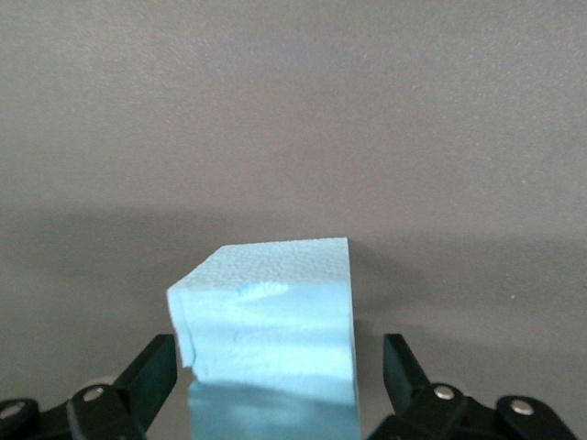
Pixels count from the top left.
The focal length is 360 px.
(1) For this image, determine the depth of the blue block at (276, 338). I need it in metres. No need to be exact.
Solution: 0.11 metres
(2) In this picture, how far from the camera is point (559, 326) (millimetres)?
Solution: 164 millimetres
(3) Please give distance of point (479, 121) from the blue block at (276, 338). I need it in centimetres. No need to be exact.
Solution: 12 centimetres
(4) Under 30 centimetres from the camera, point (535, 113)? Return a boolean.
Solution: true
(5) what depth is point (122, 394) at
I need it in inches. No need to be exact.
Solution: 5 inches
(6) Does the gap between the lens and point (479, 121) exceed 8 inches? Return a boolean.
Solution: false
